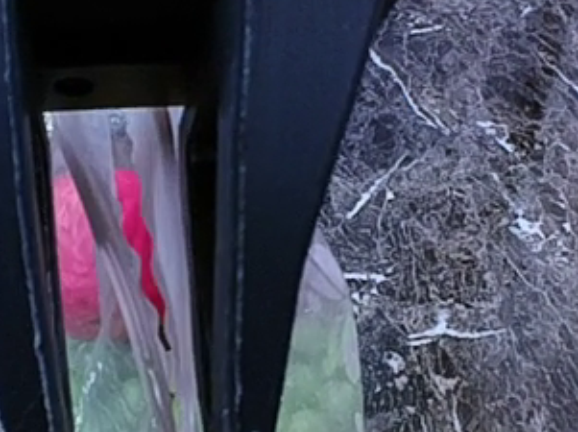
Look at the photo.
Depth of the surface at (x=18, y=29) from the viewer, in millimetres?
67 mm
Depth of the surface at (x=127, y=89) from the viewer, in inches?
4.7 in
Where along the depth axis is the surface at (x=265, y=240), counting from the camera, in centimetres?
7.5 cm
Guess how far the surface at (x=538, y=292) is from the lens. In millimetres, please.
453 mm
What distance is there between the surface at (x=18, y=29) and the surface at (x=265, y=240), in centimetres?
3.7 cm
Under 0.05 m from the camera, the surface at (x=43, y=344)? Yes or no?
no
